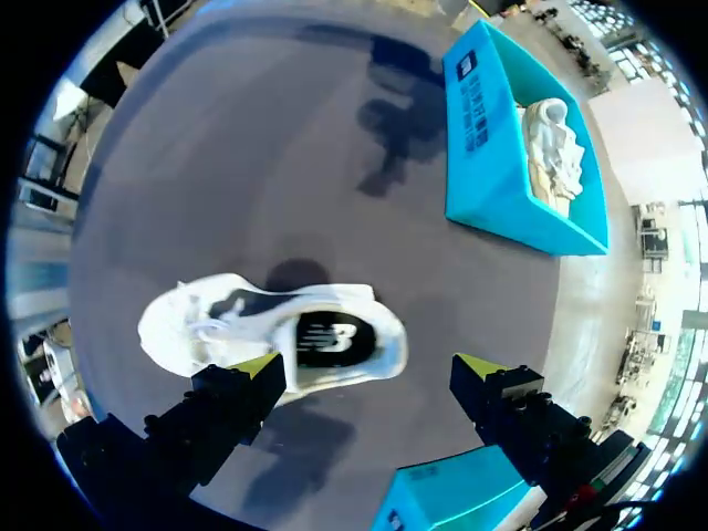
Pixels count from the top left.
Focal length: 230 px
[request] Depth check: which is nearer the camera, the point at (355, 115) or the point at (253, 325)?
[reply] point at (253, 325)
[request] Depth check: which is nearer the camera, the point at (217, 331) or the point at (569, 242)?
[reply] point at (217, 331)
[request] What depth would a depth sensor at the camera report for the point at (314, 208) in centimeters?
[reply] 25.4
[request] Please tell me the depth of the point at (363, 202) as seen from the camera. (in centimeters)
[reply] 26.9
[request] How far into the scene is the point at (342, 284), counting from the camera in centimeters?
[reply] 25.8
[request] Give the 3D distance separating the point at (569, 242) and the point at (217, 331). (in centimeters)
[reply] 45.2
